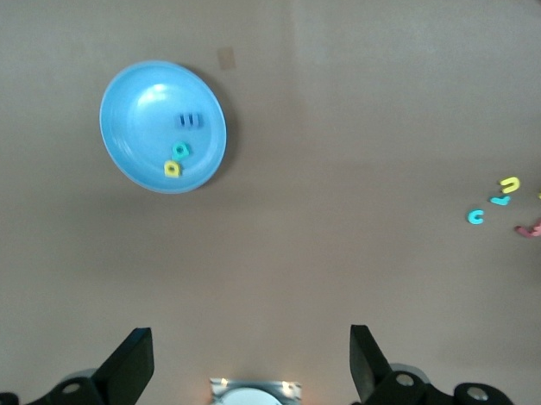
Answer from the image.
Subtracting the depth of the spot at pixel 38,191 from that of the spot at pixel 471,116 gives -4.3 inches.
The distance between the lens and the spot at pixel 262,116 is 20.3 inches.
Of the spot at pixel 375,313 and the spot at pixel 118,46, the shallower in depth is the spot at pixel 118,46.
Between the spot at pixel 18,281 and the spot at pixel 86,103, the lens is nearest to the spot at pixel 86,103.
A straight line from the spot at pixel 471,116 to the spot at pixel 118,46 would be 21.0 inches long.
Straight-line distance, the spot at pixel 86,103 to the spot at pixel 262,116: 11.1 inches.
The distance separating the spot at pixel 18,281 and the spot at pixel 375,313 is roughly 28.0 inches.
